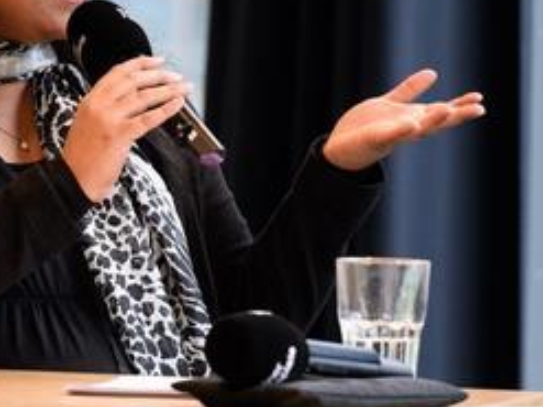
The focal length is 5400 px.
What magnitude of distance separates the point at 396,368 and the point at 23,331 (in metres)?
0.82

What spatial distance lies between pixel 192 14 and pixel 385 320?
154 inches

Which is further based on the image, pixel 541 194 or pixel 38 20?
pixel 541 194

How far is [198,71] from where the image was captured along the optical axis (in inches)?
386

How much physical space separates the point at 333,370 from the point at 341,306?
0.45 m

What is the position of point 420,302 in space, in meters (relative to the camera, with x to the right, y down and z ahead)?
(0.17, 0.11, 6.11)

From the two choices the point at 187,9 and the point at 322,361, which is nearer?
the point at 322,361

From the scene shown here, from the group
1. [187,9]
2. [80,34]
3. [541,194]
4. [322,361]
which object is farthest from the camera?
[187,9]

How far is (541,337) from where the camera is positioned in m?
8.45

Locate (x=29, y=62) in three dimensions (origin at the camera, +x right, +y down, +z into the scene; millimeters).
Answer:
(-307, -179, 6867)

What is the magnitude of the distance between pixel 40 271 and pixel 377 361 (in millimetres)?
855

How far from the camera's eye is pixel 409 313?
6089 mm

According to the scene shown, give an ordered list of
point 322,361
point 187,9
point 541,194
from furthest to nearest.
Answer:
point 187,9
point 541,194
point 322,361

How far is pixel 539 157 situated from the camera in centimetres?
843

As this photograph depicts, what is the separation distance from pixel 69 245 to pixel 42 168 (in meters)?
0.18

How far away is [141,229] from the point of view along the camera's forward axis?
673 cm

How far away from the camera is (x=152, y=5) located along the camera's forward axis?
9982 mm

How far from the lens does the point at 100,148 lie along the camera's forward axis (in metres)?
6.12

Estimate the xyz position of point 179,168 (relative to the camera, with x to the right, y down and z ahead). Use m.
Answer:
(-0.12, -0.05, 7.14)

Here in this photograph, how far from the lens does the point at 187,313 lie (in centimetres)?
673

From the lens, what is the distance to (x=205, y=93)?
8.82m

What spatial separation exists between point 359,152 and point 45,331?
0.44 m
